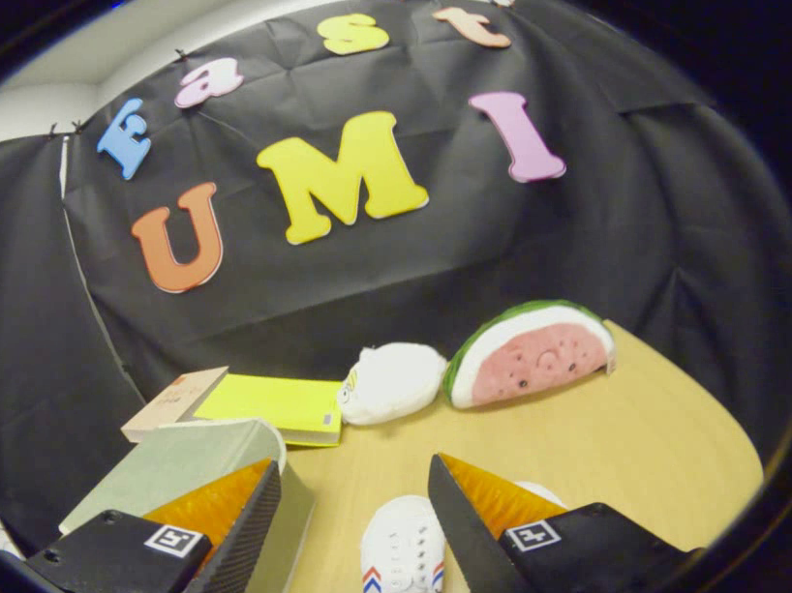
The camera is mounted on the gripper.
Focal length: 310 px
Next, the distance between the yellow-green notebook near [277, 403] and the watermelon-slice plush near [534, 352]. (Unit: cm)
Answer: 43.1 centimeters
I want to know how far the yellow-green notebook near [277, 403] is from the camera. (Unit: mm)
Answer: 519 millimeters
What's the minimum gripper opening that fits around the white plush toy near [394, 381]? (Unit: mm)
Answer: 174 millimeters
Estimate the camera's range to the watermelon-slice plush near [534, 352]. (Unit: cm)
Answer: 40.9 centimeters
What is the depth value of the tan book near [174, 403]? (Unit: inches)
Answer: 20.4 inches
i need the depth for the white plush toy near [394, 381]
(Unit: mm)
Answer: 469 millimeters
